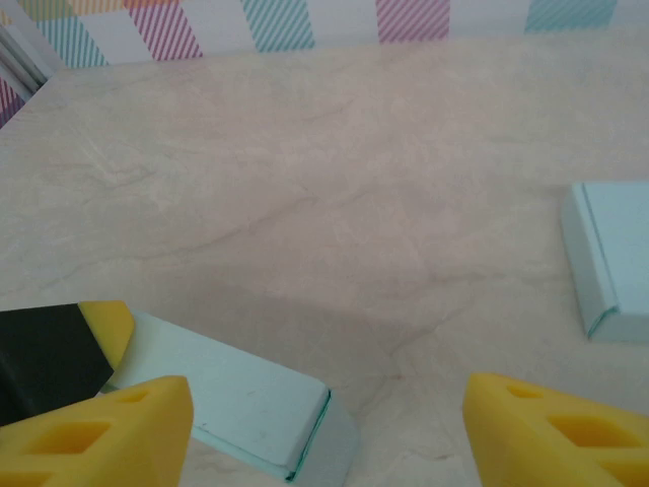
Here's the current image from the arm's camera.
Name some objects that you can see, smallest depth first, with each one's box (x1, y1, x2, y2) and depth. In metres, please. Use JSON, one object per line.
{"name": "black and yellow object", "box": [0, 301, 135, 426], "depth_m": 0.164}
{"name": "light blue box", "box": [109, 311, 360, 487], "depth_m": 0.168}
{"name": "light blue box", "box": [561, 182, 649, 342], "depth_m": 0.259}

